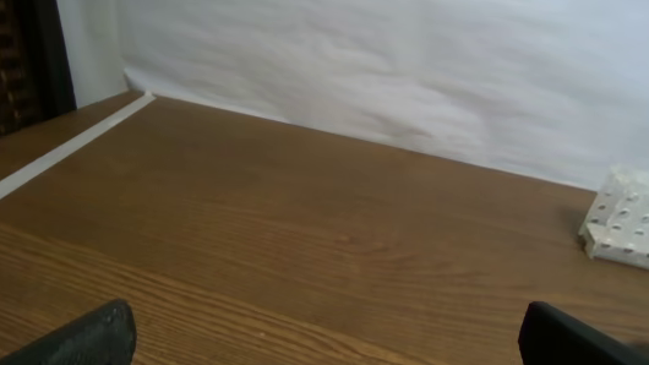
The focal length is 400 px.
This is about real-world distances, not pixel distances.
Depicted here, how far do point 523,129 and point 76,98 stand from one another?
0.776 metres

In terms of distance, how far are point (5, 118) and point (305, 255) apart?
62.4 cm

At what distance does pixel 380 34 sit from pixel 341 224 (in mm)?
300

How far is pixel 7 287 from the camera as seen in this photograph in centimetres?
31.5

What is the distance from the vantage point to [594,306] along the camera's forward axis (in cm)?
36.9

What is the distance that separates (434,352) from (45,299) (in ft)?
1.004

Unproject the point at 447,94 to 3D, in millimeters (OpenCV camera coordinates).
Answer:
(182, -129, 584)

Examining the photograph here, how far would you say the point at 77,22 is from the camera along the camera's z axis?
2.247ft

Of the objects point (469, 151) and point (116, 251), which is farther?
point (469, 151)

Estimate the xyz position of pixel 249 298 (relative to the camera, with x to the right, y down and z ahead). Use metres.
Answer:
(-0.063, 0.097, 0.334)

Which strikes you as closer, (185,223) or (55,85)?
(185,223)

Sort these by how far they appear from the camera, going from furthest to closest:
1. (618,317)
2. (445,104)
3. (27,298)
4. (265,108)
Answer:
(265,108), (445,104), (618,317), (27,298)

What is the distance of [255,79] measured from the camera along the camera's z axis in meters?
0.662

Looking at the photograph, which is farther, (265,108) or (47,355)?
(265,108)

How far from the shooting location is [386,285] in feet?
1.198

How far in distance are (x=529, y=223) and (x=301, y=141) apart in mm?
338

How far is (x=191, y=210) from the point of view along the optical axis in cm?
43.5

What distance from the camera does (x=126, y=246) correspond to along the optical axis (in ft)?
1.220

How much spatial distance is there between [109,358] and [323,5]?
0.574 m

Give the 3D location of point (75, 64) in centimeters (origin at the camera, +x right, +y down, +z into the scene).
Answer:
(-45.0, -21.4, 71.0)

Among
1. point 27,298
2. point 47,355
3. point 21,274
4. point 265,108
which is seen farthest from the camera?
point 265,108

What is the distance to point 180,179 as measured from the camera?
1.596ft

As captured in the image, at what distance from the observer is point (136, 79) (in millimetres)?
738
